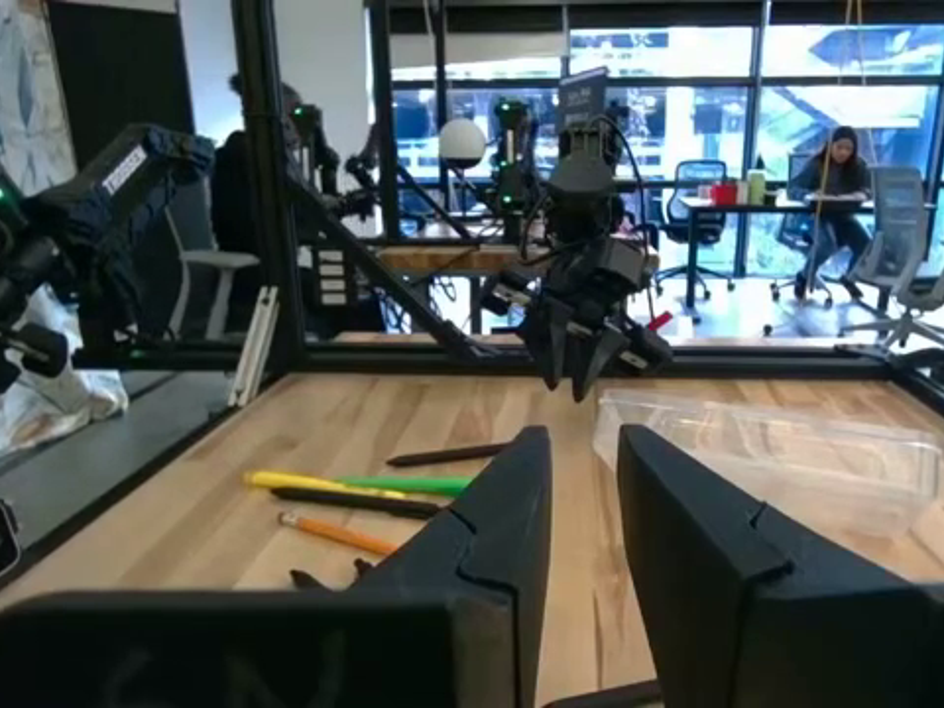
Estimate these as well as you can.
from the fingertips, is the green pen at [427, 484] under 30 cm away No.
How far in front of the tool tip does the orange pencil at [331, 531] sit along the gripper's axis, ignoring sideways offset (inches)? 11.1 in more.
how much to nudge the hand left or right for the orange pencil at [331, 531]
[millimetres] Roughly 156 mm to the left for the orange pencil at [331, 531].
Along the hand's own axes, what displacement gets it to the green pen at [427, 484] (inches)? In the end effector's own frame, reaching the green pen at [427, 484] takes a move of 3.8 in to the left, 8.7 in down and 13.6 in forward.
